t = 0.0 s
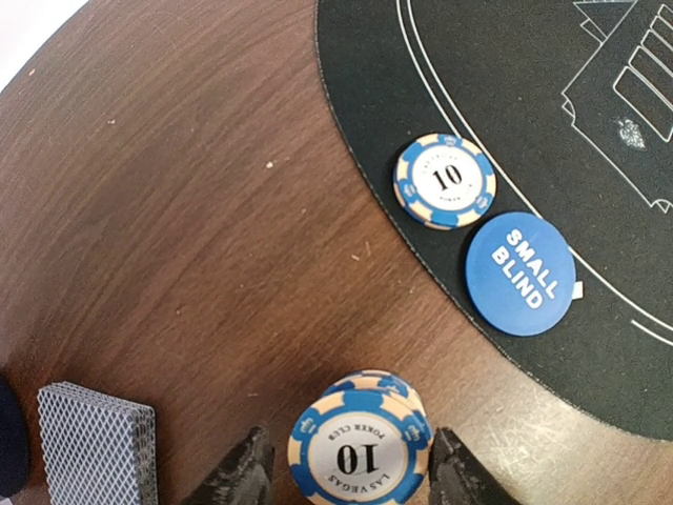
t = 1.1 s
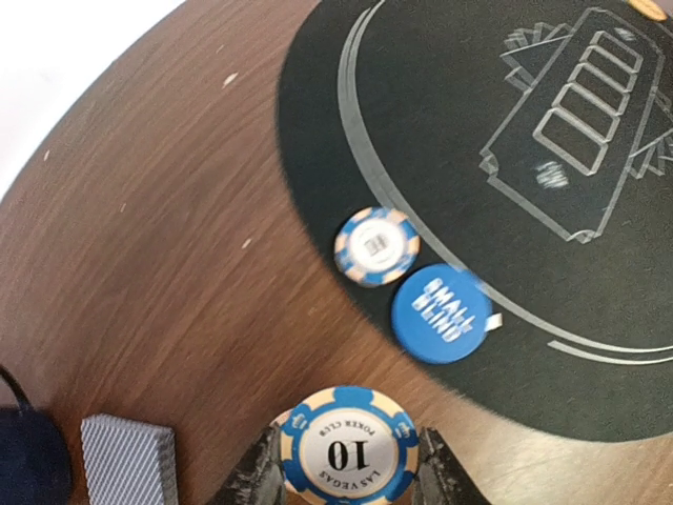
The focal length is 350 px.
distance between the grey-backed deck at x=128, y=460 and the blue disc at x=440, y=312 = 19.1 centimetres
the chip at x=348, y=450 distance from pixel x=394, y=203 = 13.7 centimetres
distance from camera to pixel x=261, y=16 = 26.4 centimetres
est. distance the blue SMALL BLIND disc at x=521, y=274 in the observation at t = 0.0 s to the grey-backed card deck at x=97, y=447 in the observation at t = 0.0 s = 19.0 centimetres
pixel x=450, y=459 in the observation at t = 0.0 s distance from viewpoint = 7.3 centimetres
